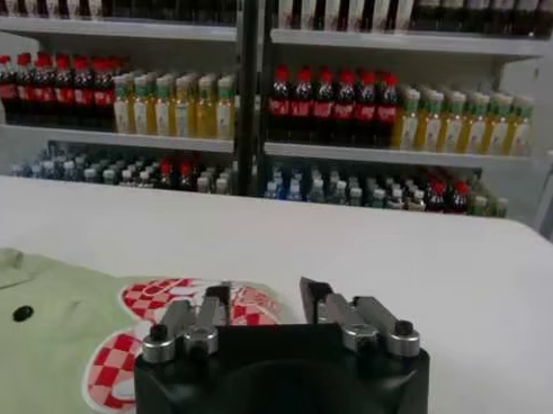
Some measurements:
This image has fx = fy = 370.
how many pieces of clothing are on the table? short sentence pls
There is one piece of clothing on the table.
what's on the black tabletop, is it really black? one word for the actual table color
White
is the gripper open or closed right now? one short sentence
The gripper is open.
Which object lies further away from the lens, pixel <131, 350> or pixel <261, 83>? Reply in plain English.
Pixel <261, 83> is the more distant one.
